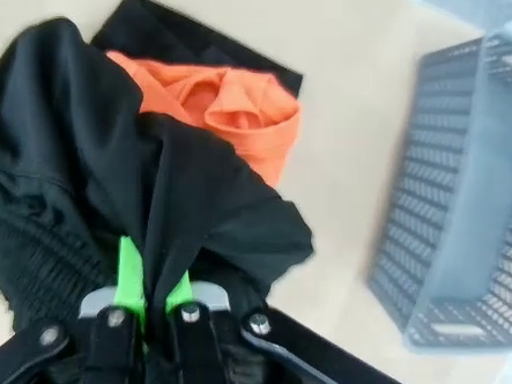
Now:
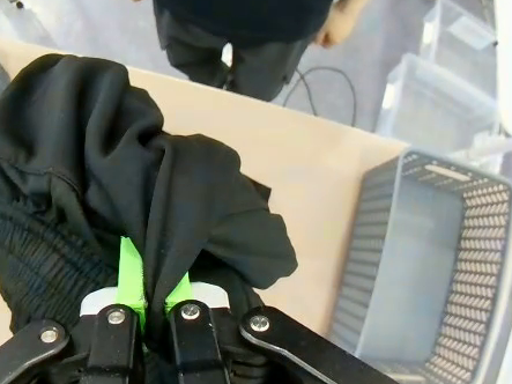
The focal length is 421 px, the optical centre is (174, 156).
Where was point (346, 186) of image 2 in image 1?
[398, 74]
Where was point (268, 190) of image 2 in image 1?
[298, 78]
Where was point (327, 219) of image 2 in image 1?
[374, 117]
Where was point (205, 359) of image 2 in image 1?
on the gripper
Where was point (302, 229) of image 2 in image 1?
[341, 131]
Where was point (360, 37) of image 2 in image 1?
out of view
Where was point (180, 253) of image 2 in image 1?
moved
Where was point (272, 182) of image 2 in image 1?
[301, 65]
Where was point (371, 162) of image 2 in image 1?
[429, 43]
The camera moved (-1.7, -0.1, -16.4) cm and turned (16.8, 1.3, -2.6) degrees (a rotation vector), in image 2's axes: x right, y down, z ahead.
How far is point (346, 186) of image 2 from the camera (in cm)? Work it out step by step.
Same point in image 1: (398, 74)
Lens distortion: too large to triangulate
Depth ≈ 58.3 cm
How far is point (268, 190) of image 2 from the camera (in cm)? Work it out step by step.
Same point in image 1: (298, 78)
Lens distortion: too large to triangulate
Depth ≈ 55.7 cm
